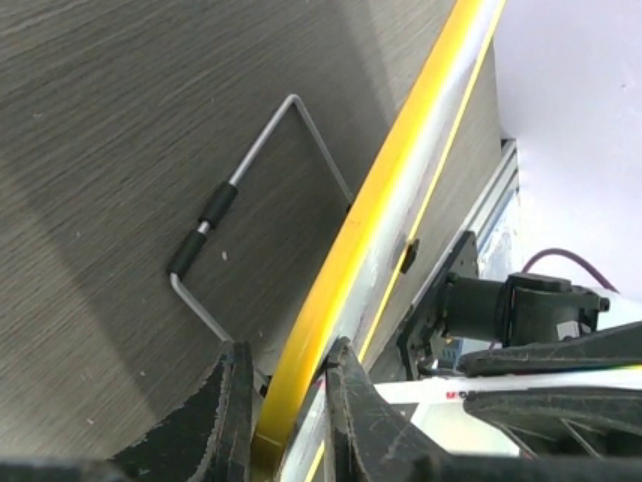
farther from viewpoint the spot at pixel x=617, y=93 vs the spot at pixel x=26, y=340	the spot at pixel x=617, y=93
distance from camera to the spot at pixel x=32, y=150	22.6 centimetres
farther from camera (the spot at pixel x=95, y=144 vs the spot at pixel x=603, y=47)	the spot at pixel x=603, y=47
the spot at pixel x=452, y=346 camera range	61.5 centimetres
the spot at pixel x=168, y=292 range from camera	29.3 centimetres
